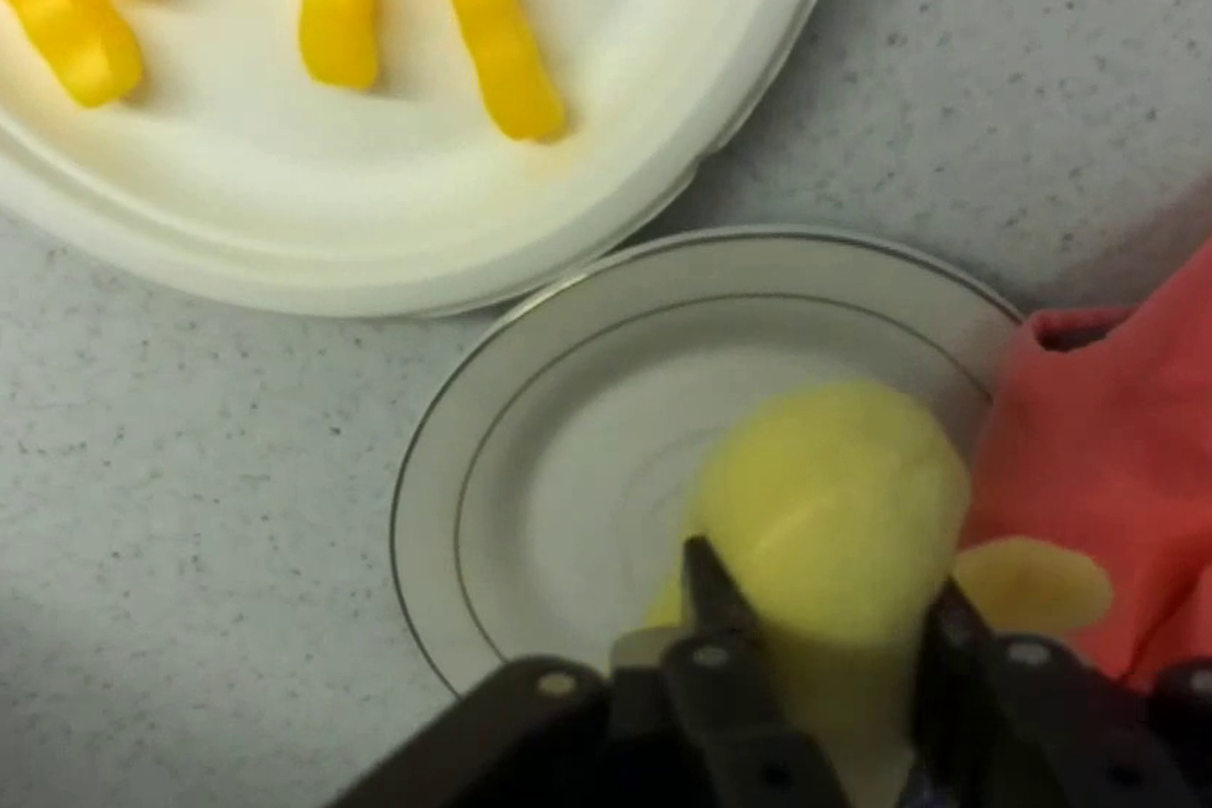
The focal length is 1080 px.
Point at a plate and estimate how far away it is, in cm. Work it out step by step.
Location: (566, 505)
Edge pixels: (395, 583), (936, 259)
Span in the image = sqrt((936 - 395)**2 + (583 - 259)**2) = 631 px
Real span ~ 13.4 cm
Depth = focal length * real span / span in the image = 1080 * 13.4 / 631 = 22.9 cm
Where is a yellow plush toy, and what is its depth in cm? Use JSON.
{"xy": [837, 481], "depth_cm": 14.6}
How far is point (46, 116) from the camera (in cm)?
19.0
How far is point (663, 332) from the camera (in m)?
0.214
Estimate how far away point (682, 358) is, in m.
0.220
